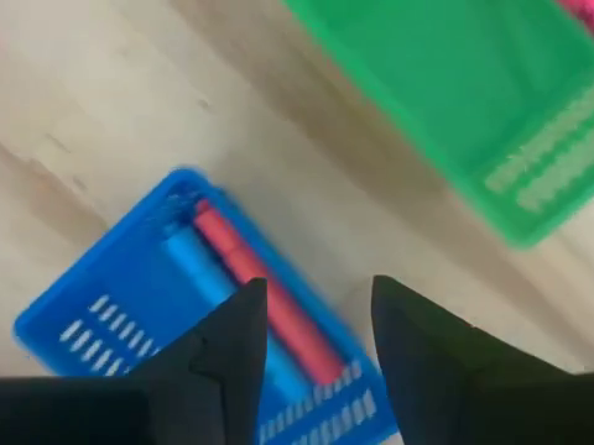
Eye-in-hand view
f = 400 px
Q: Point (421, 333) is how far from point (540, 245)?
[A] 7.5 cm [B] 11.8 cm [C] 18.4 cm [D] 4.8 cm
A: [C]
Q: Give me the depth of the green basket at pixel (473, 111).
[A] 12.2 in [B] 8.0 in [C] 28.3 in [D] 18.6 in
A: [B]
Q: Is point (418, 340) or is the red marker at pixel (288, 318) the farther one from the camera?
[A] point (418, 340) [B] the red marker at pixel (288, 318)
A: [B]
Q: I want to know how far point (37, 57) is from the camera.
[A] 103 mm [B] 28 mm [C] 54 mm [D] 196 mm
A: [D]
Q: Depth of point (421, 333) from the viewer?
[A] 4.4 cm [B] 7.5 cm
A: [B]
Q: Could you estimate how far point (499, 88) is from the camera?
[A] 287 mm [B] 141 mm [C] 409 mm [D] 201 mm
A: [D]
